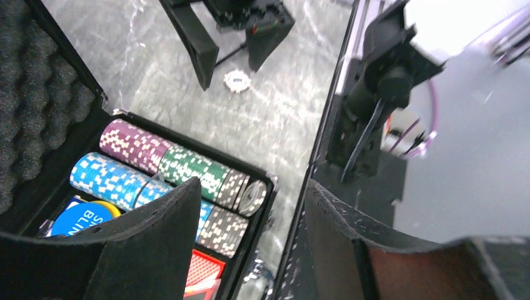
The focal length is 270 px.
1. L/R offset to the red card deck from the tips (metres)?
left 0.051
2. How far am I from the blue disc, measured at the fingertips (metres)?
0.191
3. How much distance separates the camera from the red card deck (metres)?
0.252
